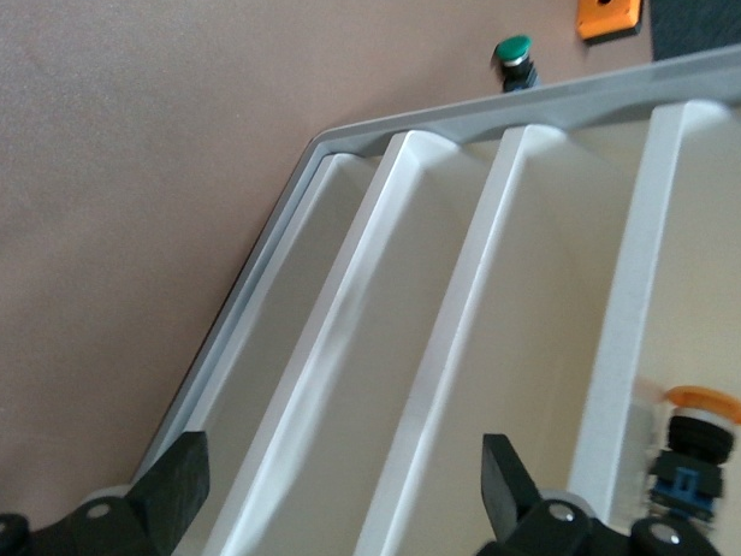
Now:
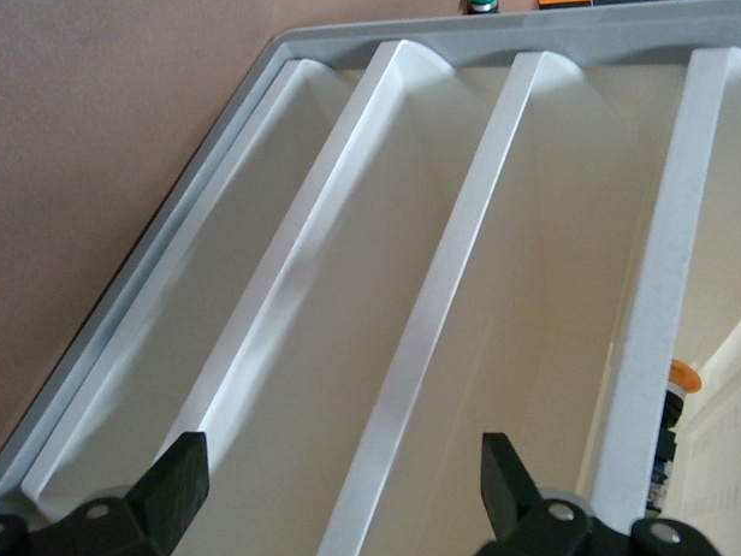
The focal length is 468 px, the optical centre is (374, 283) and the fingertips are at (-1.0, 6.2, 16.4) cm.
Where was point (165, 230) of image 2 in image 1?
[245, 289]
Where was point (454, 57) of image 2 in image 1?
[458, 136]
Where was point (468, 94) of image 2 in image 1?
[476, 163]
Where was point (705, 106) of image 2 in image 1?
[663, 161]
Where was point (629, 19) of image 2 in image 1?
[596, 90]
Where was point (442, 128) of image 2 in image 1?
[462, 192]
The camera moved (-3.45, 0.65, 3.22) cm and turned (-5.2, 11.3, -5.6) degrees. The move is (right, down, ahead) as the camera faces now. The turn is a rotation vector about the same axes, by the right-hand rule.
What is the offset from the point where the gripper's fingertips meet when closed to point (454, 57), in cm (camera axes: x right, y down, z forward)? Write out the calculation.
In image 1: (458, 136)
Lens distortion: small
Corrected for the turn = (458, 136) rotated by (5.2, -11.3, 5.6) degrees = (382, 96)
Parallax in x = 382 - 454 = -72 px
Pixels from centre = 382 - 374 = 8 px
Depth = (focal length * move right - pixels from centre * move ahead) / parallax = (468 * (-3.45) - 8 * 3.22) / (-72) = (-1614.6 - 25.76) / (-72) = -1640.36 / (-72) = 22.8 cm
Right of the camera = (x - centre x) * depth / focal length = (454 - 374) * 22.8 / 468 = 3.9 cm
Down from the camera = (y - centre y) * depth / focal length = (57 - 283) * 22.8 / 468 = -11.0 cm
From the fingertips = (right, down, depth) - fingertips = (3.9, -11.0, 22.8) - (-1.0, 6.2, 16.4) = (4.9, -17.2, 6.4) cm
Between the fingers? no
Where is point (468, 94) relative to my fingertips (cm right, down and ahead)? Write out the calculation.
In image 1: (476, 163)
Lens distortion: small
Corrected for the turn = (476, 163) rotated by (5.2, -11.3, 5.6) degrees = (397, 126)
Parallax in x = 397 - 468 = -71 px
Pixels from centre = 397 - 374 = 23 px
Depth = (focal length * move right - pixels from centre * move ahead) / parallax = (468 * (-3.45) - 23 * 3.22) / (-71) = (-1614.6 - 74.06) / (-71) = -1688.66 / (-71) = 23.8 cm
Right of the camera = (x - centre x) * depth / focal length = (468 - 374) * 23.8 / 468 = 4.8 cm
Down from the camera = (y - centre y) * depth / focal length = (94 - 283) * 23.8 / 468 = -9.6 cm
From the fingertips = (right, down, depth) - fingertips = (4.8, -9.6, 23.8) - (-1.0, 6.2, 16.4) = (5.8, -15.8, 7.4) cm
Between the fingers? no
